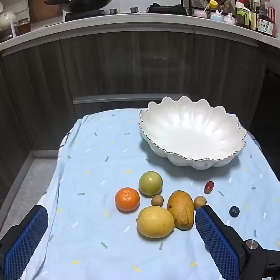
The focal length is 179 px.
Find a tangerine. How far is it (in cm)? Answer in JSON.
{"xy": [127, 199], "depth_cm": 31.0}
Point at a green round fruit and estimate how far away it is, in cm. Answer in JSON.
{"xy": [150, 183], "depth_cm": 33.0}
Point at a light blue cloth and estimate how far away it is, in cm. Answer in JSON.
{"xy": [94, 272], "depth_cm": 23.8}
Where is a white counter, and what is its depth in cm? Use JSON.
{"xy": [123, 20], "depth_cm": 56.9}
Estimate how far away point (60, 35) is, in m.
0.632
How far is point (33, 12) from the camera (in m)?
0.890
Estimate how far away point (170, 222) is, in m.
0.261
